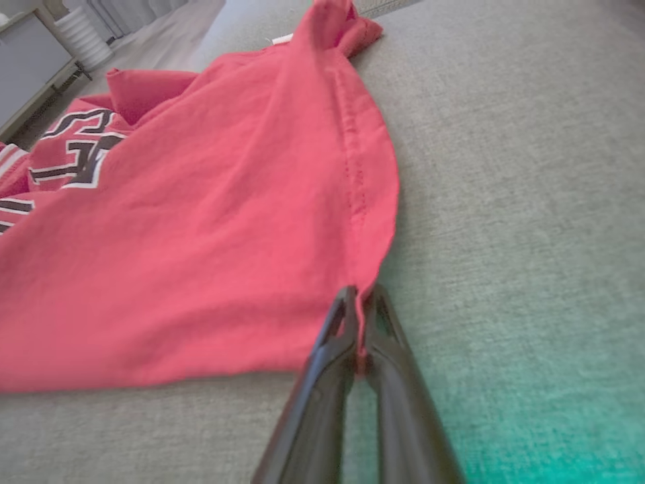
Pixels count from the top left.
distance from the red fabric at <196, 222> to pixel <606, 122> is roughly 0.161 meters
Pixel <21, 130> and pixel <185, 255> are 2.820 meters apart.
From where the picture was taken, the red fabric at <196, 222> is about 0.146 meters away.
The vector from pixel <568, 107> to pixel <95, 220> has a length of 0.205 meters.
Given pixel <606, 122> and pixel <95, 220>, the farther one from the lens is pixel <95, 220>.
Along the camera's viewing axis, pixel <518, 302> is 0.084 meters out.
